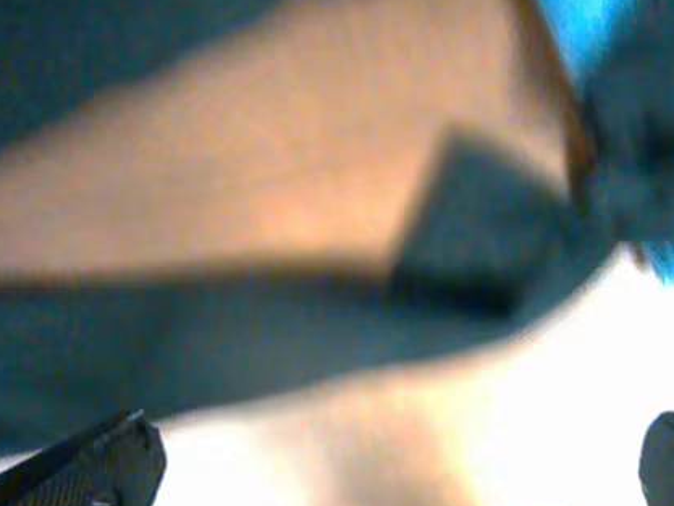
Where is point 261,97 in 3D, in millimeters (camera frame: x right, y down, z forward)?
(-57, -119, 410)

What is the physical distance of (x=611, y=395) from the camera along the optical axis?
378 millimetres

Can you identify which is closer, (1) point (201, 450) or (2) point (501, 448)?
(2) point (501, 448)

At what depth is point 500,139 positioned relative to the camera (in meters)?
0.369

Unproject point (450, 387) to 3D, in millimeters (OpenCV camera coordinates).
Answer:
(91, 106, 410)

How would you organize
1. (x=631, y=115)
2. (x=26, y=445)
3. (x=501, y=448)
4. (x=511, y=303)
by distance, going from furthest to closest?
(x=26, y=445) → (x=501, y=448) → (x=511, y=303) → (x=631, y=115)

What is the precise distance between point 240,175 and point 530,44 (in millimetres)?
239

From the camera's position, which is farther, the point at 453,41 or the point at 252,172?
the point at 252,172

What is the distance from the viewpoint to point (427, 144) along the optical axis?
0.383 meters

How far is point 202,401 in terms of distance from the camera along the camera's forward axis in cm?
44.6

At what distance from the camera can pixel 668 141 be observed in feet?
0.921

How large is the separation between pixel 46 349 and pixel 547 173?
43.6cm

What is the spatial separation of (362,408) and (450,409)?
0.071 m

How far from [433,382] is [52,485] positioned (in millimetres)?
365

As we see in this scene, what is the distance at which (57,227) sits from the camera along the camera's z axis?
1.547 feet

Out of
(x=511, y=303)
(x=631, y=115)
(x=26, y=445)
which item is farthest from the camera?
(x=26, y=445)

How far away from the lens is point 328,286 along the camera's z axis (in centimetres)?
41.6

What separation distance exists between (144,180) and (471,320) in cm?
28.3

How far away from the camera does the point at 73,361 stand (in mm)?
472

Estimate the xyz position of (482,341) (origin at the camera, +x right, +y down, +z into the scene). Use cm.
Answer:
(10.6, 6.4, 37.1)

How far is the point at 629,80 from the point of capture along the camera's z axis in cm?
28.0

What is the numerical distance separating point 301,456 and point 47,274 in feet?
0.879

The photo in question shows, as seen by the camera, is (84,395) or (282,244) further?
(84,395)
